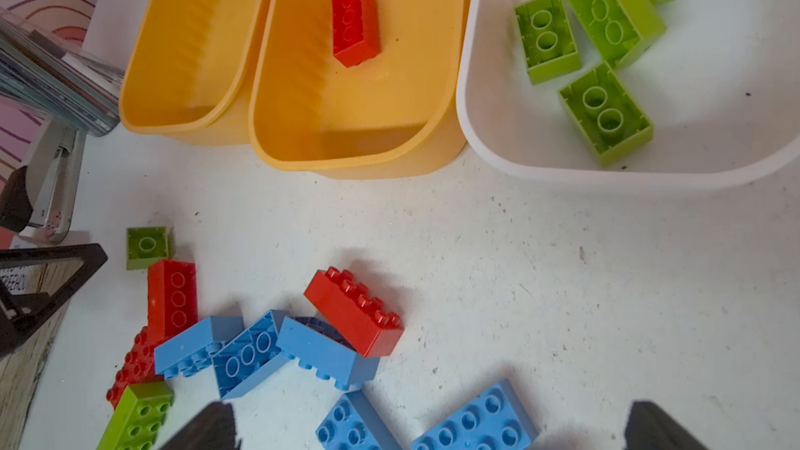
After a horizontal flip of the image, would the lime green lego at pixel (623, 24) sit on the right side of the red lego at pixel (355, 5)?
no
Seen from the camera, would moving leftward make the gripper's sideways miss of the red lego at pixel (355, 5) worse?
no
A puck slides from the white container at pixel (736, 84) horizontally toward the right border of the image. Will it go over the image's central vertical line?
no
